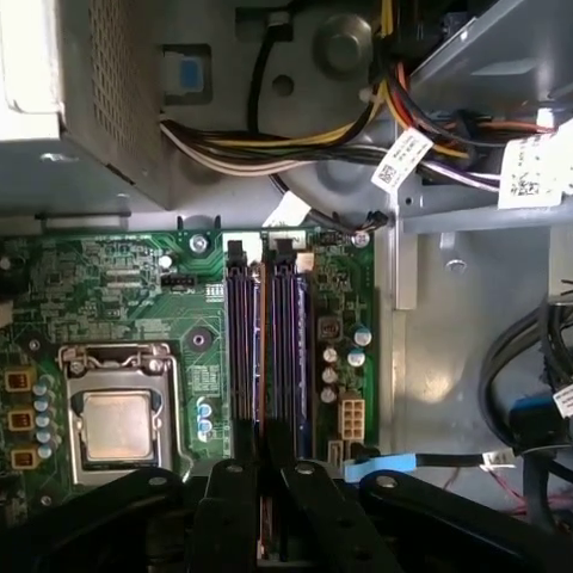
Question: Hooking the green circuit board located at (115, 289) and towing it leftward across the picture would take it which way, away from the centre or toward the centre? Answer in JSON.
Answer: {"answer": "away from the centre"}

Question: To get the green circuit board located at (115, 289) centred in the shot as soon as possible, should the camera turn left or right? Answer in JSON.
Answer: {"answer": "left"}

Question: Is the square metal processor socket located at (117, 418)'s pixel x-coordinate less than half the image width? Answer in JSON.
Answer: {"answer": "yes"}

